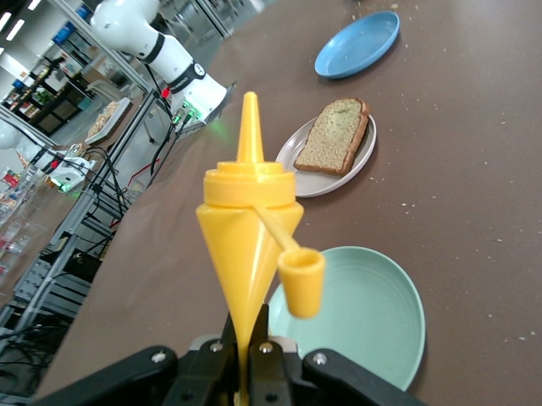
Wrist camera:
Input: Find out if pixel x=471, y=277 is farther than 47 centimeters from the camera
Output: no
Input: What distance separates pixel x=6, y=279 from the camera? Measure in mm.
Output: 1345 millimeters
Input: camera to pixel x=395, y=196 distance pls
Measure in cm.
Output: 45.1 centimeters
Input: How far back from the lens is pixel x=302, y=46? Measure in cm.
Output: 94.7 centimeters
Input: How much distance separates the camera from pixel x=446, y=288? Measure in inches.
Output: 13.5 inches
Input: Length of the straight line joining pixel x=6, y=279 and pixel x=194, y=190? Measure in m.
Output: 1.110 meters
